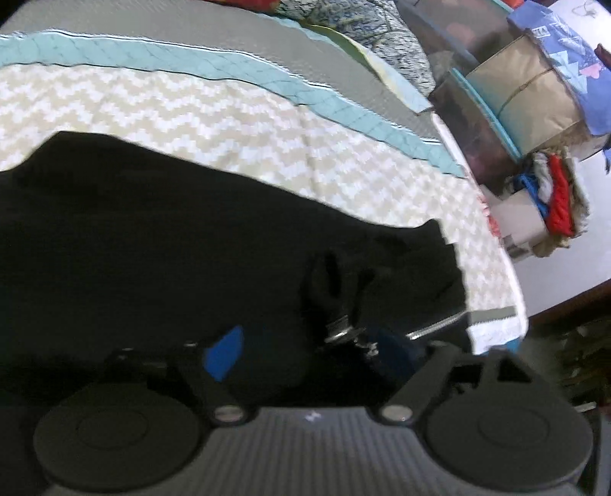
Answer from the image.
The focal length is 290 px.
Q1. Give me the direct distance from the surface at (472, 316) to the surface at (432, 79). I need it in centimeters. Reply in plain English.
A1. Straight-line distance, the surface at (472, 316) to the surface at (432, 79): 67.4 centimeters.

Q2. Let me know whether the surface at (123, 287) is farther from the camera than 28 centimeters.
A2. No

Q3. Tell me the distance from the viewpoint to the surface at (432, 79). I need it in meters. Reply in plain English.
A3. The surface at (432, 79) is at a depth of 0.631 meters.

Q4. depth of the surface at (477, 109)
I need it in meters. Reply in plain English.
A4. The camera is separated from the surface at (477, 109) by 0.634 meters.

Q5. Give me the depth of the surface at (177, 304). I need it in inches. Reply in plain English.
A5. Along the camera's viewing axis, the surface at (177, 304) is 5.7 inches out.

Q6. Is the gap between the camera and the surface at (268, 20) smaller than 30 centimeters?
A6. No

